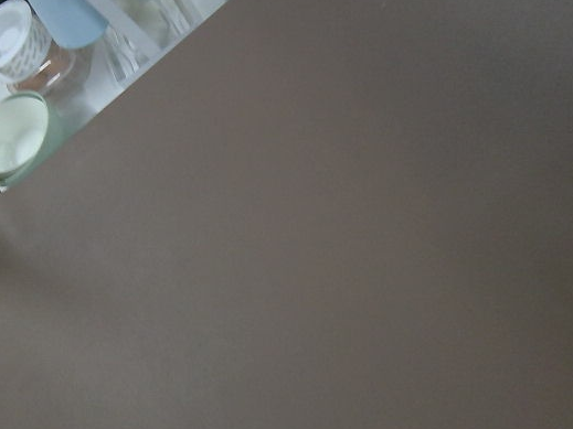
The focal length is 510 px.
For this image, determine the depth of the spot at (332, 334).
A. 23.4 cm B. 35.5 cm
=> B. 35.5 cm
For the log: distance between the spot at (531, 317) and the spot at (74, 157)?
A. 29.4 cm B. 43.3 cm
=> B. 43.3 cm
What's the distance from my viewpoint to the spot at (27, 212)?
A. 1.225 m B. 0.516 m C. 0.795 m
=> B. 0.516 m
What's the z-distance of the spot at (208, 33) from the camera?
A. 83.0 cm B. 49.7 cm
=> B. 49.7 cm
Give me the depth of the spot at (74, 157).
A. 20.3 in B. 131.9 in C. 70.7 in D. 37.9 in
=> A. 20.3 in
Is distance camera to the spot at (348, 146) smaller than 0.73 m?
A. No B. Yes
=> B. Yes
